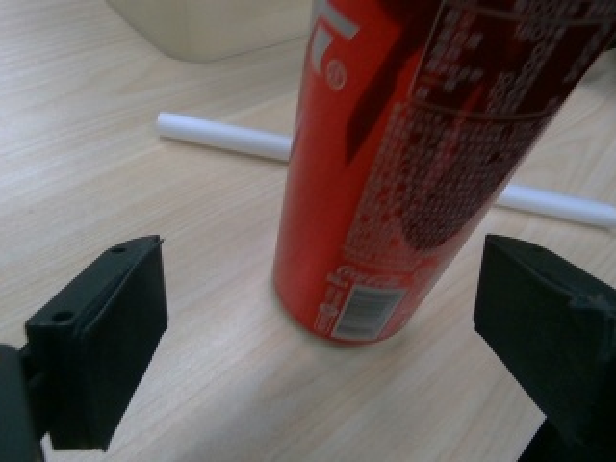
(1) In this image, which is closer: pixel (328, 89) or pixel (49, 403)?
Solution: pixel (49, 403)
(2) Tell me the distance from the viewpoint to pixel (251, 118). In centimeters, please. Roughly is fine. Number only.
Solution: 23
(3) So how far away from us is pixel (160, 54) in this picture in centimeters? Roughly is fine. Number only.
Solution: 26
